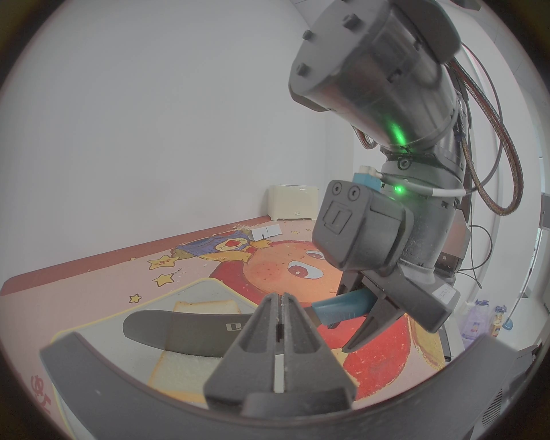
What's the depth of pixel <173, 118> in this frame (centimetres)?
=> 33.8 centimetres
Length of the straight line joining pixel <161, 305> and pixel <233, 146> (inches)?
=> 22.3 inches
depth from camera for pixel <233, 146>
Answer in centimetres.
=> 54.6 centimetres
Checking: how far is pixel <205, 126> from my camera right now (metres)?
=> 0.431 metres
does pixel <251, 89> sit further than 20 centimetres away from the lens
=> yep
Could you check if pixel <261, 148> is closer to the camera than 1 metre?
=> yep
